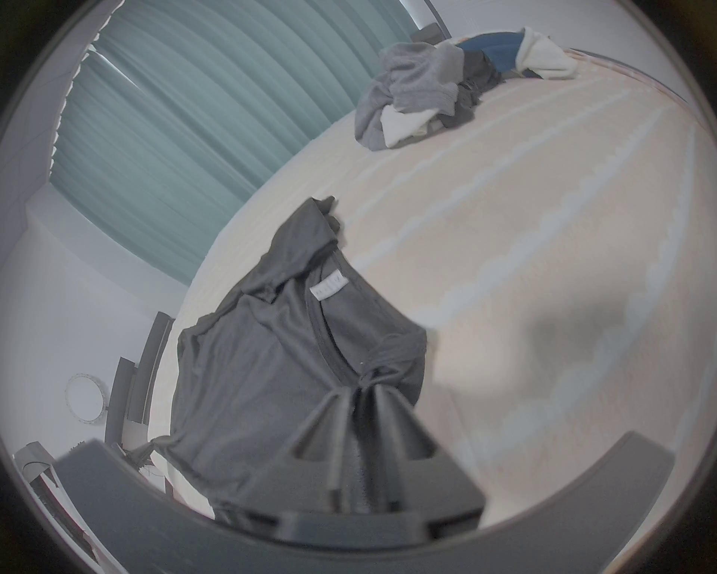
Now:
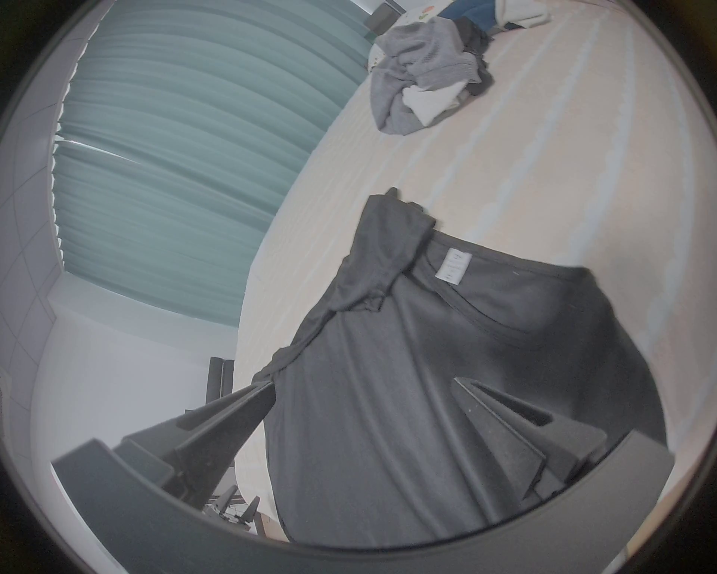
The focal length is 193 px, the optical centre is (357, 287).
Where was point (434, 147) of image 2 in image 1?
[382, 168]
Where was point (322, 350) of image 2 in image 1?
[228, 328]
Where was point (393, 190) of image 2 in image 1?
[331, 199]
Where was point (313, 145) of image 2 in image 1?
[317, 133]
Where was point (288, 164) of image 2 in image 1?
[287, 145]
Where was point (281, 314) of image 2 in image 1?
[218, 285]
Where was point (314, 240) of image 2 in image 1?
[266, 225]
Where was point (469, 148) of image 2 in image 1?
[406, 177]
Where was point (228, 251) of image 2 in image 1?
[204, 210]
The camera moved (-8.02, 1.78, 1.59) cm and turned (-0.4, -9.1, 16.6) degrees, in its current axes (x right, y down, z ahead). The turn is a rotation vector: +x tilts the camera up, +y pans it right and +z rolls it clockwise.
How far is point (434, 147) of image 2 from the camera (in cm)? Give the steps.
Match in image 1: (382, 168)
Lens distortion: too large to triangulate
Depth by eye ≈ 21.5 cm
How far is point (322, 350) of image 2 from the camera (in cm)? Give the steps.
Match in image 1: (228, 328)
Lens distortion: too large to triangulate
Depth by eye ≈ 27.5 cm
